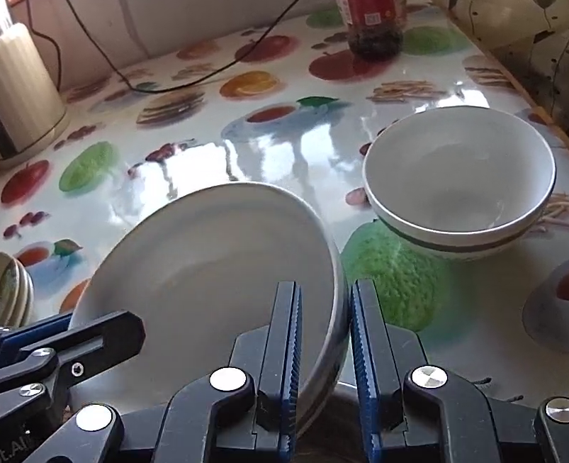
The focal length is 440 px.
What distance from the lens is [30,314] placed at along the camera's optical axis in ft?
1.02

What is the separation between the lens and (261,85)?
1.622ft

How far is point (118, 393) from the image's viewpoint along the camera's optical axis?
0.15 meters

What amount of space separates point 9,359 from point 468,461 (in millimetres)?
154

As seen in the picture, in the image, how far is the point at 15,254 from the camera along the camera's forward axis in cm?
39.8

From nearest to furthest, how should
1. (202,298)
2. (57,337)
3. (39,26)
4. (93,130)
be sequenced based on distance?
(57,337) → (202,298) → (93,130) → (39,26)

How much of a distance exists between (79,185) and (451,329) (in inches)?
16.10

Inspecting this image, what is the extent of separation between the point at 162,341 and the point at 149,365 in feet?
0.04

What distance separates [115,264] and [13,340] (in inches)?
2.14

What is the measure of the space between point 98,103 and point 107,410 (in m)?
0.65

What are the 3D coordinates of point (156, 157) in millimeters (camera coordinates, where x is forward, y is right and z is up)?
(443, -136, 75)

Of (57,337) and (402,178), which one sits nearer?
(57,337)

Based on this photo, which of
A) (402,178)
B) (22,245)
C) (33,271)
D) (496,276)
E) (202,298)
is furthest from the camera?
(22,245)

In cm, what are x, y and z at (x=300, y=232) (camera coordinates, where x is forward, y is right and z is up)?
(14.7, 0.5, -0.1)

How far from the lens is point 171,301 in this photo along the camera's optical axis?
0.17 meters

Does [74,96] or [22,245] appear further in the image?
[74,96]

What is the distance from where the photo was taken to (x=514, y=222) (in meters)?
0.19

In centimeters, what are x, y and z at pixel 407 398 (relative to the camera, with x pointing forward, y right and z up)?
(7.7, 2.3, -3.2)

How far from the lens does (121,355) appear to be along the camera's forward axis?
15.3 cm

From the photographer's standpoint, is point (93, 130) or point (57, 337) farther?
point (93, 130)

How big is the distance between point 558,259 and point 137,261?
0.23 meters

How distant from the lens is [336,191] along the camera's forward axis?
33.0cm

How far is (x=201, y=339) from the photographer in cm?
16.1
